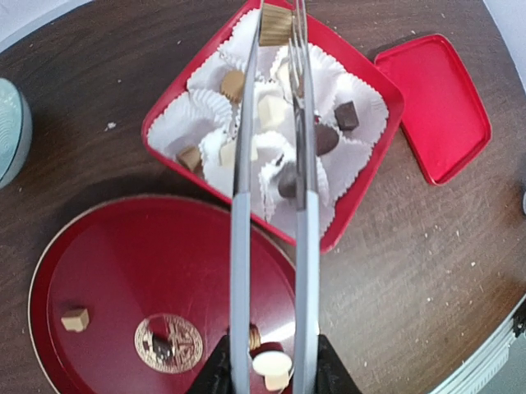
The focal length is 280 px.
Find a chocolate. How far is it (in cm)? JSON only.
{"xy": [346, 114], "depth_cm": 25.9}
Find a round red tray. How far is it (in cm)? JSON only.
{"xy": [143, 262], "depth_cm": 24.0}
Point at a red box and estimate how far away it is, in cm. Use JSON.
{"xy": [322, 36], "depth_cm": 23.2}
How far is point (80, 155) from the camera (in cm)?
22.8
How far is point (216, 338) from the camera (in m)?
0.255
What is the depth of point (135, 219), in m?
0.238
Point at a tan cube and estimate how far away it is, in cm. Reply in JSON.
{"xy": [76, 320], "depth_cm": 20.4}
